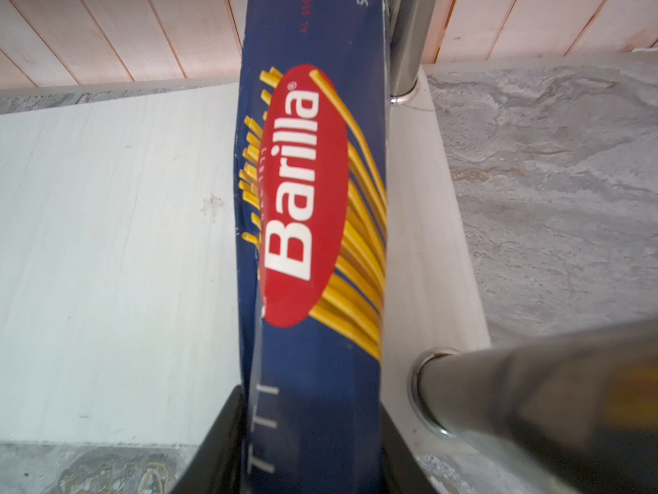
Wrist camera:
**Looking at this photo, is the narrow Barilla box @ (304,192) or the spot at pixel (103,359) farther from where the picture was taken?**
The spot at pixel (103,359).

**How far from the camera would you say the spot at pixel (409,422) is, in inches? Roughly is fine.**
5 in.

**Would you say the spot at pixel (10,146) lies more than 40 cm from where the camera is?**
No.

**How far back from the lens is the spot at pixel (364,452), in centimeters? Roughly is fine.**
6 cm.

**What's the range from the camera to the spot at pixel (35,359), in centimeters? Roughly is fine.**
12 cm.

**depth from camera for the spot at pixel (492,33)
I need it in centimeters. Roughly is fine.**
28 cm.

